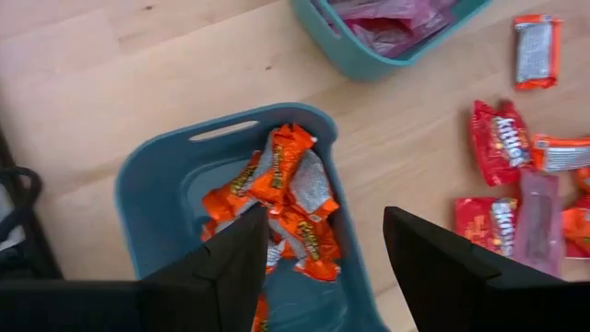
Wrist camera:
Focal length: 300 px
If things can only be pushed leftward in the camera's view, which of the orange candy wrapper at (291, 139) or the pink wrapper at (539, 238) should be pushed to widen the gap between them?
the orange candy wrapper
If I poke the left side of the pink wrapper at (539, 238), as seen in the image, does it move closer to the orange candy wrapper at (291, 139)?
no
